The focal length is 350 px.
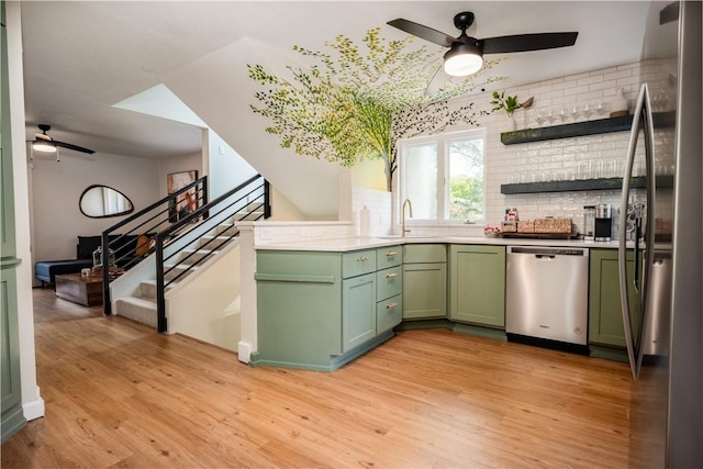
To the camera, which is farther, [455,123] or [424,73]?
[455,123]

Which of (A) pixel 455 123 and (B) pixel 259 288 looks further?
(A) pixel 455 123

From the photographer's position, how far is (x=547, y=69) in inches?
124

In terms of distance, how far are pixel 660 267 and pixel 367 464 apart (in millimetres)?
1347

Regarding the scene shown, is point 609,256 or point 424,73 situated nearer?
point 609,256

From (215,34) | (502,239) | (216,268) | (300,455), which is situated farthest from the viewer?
(216,268)

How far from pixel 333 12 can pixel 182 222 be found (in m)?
2.60

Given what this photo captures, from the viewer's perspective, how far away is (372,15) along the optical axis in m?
2.33

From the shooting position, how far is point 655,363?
81 cm

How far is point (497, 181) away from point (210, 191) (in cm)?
394

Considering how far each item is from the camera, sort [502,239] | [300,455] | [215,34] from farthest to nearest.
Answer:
[502,239] → [215,34] → [300,455]

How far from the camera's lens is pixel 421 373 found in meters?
2.41

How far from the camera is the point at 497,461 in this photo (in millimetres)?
1528

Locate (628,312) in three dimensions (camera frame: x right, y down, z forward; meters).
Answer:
(0.91, 0.26, 1.13)

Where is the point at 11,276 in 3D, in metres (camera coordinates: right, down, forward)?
(-1.74, 0.21, 1.77)

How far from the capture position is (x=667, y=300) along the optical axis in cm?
70

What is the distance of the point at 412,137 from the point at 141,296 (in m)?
3.89

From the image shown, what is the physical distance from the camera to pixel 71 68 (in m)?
3.09

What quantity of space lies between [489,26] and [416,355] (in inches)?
98.1

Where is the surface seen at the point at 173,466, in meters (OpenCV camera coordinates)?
(-0.77, 1.00, 1.50)

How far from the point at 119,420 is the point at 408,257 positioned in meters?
2.41

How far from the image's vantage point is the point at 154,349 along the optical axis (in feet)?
9.62

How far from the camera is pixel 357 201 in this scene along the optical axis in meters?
3.65
